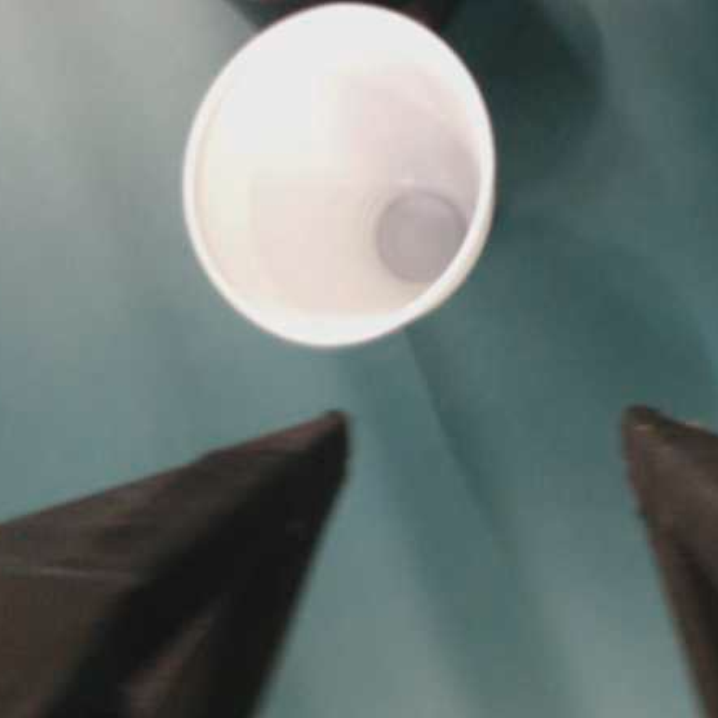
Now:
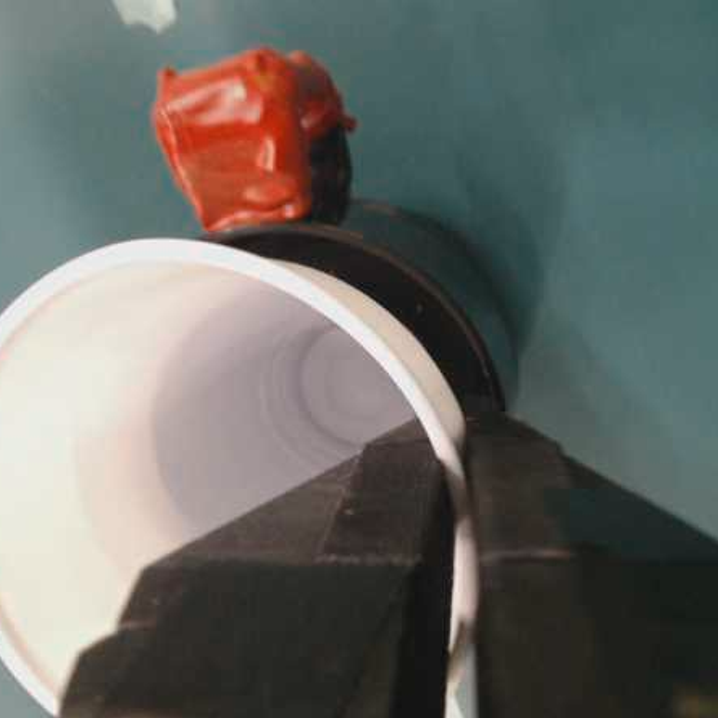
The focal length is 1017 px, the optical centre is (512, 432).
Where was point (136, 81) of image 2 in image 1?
out of view
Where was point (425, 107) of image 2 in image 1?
out of view
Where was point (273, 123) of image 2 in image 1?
out of view
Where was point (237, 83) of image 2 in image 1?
out of view
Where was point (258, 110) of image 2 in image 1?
out of view
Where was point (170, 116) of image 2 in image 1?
out of view
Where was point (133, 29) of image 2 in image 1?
out of view
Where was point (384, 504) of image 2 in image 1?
on the gripper
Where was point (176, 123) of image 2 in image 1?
out of view
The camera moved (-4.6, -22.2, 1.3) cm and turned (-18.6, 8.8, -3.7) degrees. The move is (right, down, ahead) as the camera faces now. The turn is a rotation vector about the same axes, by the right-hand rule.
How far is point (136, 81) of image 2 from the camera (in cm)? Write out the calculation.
Match in image 1: out of view, so can't triangulate
Estimated depth ≈ 21.8 cm
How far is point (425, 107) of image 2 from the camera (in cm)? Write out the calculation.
Match in image 1: out of view, so can't triangulate
Estimated depth ≈ 21.7 cm
